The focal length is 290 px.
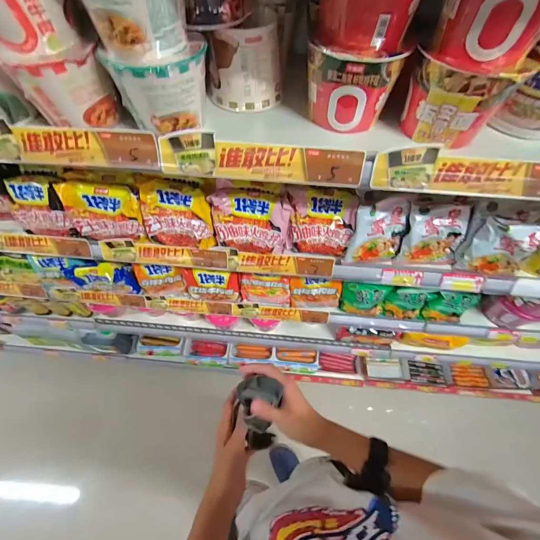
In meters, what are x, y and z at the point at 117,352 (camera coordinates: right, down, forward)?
(-0.740, 0.398, 1.387)

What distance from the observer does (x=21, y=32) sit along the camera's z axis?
0.327 metres

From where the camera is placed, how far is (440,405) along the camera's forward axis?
1491 mm

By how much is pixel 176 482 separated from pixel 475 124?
1.884 meters

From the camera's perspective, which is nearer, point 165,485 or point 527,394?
point 527,394

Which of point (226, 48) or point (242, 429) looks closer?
point (226, 48)

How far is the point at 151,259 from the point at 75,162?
271 millimetres

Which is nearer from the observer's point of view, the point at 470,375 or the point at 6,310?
the point at 6,310

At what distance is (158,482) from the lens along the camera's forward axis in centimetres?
151.0

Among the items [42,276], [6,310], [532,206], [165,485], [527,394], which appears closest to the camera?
[532,206]

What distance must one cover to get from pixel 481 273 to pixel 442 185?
1.056 feet

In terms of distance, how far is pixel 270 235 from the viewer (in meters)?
0.596

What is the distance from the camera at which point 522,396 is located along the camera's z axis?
1.366m

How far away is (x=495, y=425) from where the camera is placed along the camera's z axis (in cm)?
131.7

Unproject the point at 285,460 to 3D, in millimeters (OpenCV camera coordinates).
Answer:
(72, 855, 1286)

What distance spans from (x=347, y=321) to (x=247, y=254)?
53.9 centimetres

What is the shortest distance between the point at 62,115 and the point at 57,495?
1.921m

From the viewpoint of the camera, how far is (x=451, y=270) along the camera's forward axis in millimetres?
641

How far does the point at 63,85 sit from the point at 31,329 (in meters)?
1.301

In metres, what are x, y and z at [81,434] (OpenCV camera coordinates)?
(-1.062, 0.925, 1.610)

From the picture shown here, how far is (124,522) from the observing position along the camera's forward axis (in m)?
1.439

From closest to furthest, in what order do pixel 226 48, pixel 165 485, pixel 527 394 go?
pixel 226 48
pixel 527 394
pixel 165 485

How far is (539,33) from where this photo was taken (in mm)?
323
